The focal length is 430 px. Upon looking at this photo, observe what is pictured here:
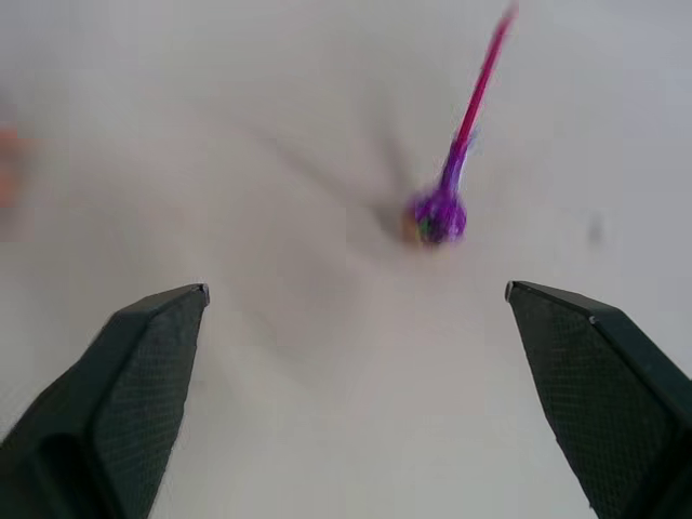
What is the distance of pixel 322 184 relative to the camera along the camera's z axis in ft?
0.602

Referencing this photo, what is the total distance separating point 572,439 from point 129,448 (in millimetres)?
75

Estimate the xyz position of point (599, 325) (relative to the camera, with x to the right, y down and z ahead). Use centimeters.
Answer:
(4.4, 1.1, 7.1)

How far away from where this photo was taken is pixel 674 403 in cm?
5.7

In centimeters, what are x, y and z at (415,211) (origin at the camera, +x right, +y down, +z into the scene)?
(3.1, -1.9, 17.2)

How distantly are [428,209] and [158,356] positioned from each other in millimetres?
117

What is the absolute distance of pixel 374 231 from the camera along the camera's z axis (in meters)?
0.172

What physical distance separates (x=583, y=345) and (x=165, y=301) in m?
0.077

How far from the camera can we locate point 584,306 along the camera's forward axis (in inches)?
3.02

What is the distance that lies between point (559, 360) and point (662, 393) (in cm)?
2.2

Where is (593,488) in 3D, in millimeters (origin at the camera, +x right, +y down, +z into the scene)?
(42, 38, 70)

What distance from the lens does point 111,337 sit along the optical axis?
0.231 feet

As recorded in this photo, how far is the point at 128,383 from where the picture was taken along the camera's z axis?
64 millimetres

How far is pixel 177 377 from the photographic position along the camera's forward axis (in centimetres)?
8.4

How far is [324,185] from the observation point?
183 millimetres

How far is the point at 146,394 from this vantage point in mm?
70

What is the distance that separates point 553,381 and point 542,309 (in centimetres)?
1.4
